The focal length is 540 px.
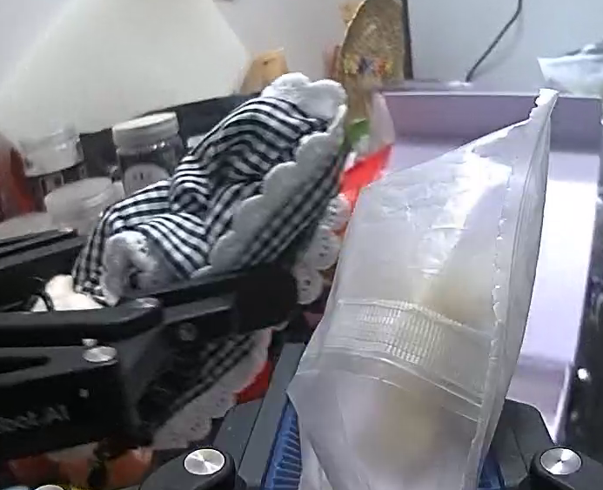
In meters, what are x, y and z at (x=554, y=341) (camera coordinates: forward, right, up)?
(0.399, 0.205, -0.082)

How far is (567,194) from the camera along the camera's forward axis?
0.45m

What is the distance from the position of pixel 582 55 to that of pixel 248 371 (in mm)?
701

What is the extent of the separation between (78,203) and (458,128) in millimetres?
371

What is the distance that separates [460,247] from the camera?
0.280 feet

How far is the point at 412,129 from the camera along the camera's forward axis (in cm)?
55.6

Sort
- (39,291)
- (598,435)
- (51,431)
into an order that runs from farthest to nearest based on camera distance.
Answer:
1. (598,435)
2. (39,291)
3. (51,431)

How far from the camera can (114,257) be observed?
0.15 metres

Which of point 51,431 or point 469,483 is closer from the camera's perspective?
point 469,483

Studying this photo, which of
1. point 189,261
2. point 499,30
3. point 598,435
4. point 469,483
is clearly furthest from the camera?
point 499,30

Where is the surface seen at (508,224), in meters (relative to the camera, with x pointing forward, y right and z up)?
(0.081, 0.033, 0.003)

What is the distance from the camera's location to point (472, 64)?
3.413 feet

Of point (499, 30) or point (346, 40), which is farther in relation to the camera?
point (499, 30)

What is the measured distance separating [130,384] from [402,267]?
6.3 centimetres

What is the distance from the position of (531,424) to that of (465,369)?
2.1cm

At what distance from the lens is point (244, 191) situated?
0.516 feet

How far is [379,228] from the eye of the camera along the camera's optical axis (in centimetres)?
10.1

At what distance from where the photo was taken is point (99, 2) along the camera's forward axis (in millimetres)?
536

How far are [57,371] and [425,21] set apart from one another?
1.13m

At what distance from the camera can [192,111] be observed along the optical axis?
513 millimetres

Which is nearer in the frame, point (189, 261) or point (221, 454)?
point (221, 454)

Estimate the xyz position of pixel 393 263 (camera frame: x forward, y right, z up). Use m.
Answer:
(0.093, 0.016, -0.003)

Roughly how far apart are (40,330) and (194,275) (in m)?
0.05
